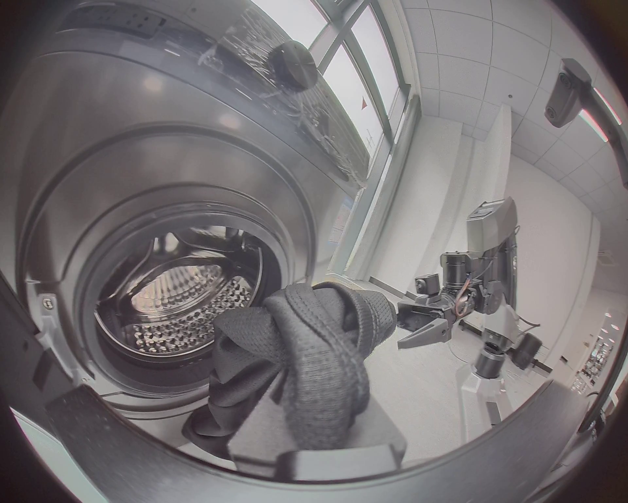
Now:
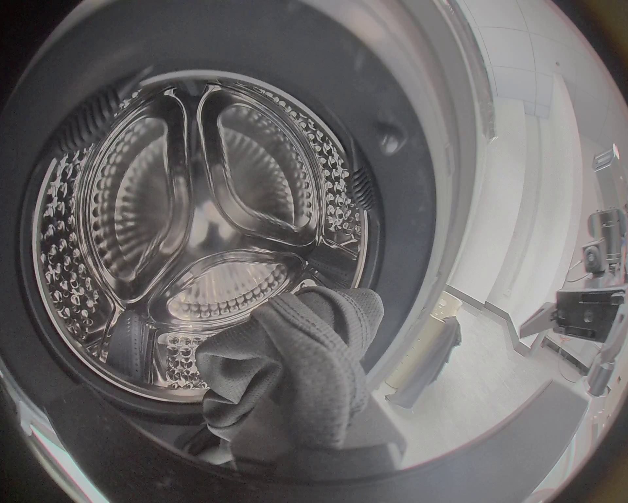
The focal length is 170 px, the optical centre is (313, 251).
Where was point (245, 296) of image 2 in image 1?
[189, 290]
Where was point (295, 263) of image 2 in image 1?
[227, 264]
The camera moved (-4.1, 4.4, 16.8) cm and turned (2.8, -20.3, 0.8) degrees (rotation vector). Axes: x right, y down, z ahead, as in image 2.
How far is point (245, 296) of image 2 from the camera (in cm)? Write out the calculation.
Same point in image 1: (189, 290)
Lens distortion: too large to triangulate
Depth: about 37.5 cm
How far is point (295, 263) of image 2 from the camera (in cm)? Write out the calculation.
Same point in image 1: (227, 264)
Lens distortion: small
Corrected for the turn = (227, 264) rotated by (-2.8, 20.3, -0.8) degrees = (294, 271)
Disparity in y = 271 - 263 = 8 px, too small to triangulate
Depth: about 43.1 cm
